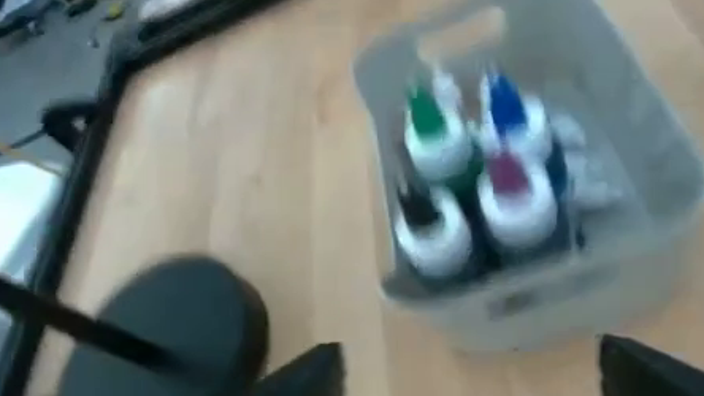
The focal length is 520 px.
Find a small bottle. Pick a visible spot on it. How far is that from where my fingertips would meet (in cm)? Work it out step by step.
Where the fingertips would meet: at (468, 351), depth ≈ 11.0 cm
Small bottle: at (520, 208), depth ≈ 19.0 cm
Forward = object depth - fingertip depth = 19.0 - 11.0 = 8.0 cm
Right of the fingertips ≈ 2.7 cm
Down from the fingertips ≈ -3.9 cm
Total distance = √(forward² + right² + down²) = √(8.0² + 2.7² + (-3.9)²) = 9.3 cm
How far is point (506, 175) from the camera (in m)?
0.185
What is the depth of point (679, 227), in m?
0.185
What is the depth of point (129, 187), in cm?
48.7
